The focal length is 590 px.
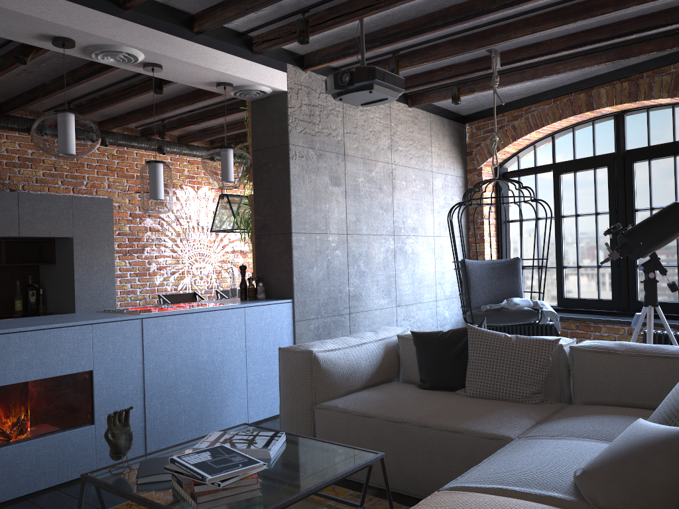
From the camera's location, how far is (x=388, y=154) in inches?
216

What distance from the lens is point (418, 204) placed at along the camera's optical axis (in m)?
5.88

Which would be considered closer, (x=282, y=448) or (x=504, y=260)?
(x=282, y=448)

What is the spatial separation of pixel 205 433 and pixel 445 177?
3.82m

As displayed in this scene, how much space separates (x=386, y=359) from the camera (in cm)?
355

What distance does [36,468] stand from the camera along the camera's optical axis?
9.67 ft

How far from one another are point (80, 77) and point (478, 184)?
3265 millimetres

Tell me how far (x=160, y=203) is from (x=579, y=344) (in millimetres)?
2576

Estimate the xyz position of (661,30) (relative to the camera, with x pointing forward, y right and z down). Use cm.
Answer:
(430, 236, -167)

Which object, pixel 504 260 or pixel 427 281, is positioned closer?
pixel 504 260

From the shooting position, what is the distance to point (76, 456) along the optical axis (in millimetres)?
3110

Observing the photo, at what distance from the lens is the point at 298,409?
3177 mm

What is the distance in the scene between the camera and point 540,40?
4426 millimetres

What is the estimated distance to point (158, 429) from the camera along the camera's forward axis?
3503 mm

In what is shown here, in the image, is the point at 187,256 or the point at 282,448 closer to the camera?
the point at 282,448

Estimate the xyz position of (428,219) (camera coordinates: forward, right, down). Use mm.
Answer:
(6013, 905, -402)

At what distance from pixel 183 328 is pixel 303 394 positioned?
97 cm

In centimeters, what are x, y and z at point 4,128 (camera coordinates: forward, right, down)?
(549, -312, -121)

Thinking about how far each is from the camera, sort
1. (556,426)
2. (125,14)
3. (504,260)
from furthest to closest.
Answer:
(504,260) > (125,14) > (556,426)

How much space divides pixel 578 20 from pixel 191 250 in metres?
5.16

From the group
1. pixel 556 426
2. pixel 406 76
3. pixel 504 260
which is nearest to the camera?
pixel 556 426

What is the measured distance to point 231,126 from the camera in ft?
21.8

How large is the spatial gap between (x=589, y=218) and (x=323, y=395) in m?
41.9
